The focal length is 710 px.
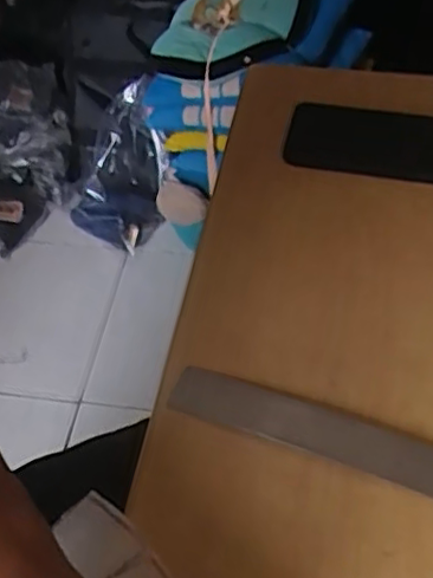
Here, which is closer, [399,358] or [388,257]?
[399,358]

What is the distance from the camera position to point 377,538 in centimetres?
35.6

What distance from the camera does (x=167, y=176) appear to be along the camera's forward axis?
56.41 inches

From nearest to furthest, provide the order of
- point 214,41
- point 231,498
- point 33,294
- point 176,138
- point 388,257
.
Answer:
point 231,498 < point 388,257 < point 214,41 < point 176,138 < point 33,294

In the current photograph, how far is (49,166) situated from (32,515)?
53.71 inches

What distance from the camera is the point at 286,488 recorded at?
0.372 metres

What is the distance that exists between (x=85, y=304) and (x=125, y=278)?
0.341 feet

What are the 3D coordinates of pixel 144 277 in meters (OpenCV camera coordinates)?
(-0.156, -0.026, 1.544)

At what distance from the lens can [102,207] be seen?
154.7 centimetres

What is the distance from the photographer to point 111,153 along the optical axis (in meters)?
1.564

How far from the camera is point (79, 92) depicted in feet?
5.231

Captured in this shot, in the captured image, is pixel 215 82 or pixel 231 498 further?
pixel 215 82

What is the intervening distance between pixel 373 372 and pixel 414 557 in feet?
0.339

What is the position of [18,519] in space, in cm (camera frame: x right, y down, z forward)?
(-8.0, 9.3, 29.0)

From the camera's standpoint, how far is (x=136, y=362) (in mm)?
1462

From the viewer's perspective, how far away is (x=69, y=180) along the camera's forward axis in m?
1.593

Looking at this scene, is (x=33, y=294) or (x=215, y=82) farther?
(x=33, y=294)

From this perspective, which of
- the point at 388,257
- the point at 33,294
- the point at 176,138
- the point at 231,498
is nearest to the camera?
the point at 231,498

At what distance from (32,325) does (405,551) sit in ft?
4.128

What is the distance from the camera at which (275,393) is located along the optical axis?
1.343 ft

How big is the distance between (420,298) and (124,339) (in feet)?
3.555

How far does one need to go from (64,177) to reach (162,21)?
15.99 inches

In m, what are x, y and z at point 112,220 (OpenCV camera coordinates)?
(-0.227, -0.151, 1.548)
